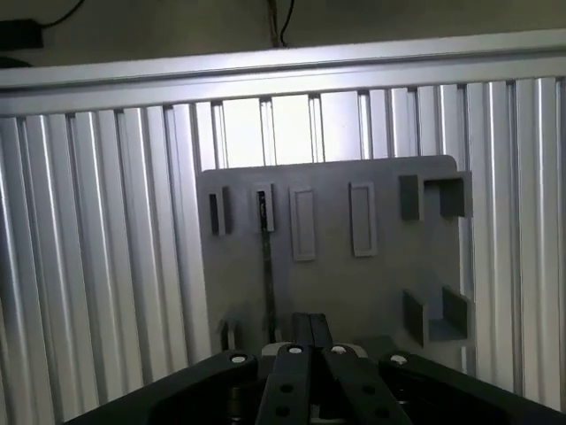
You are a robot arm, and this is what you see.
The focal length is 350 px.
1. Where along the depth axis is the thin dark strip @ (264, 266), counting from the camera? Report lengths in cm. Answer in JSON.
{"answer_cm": 28.2}
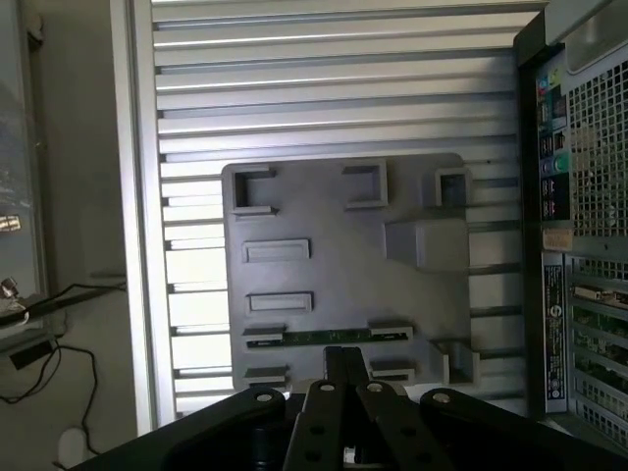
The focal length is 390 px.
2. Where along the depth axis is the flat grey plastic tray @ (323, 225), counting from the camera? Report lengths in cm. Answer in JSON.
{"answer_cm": 34.5}
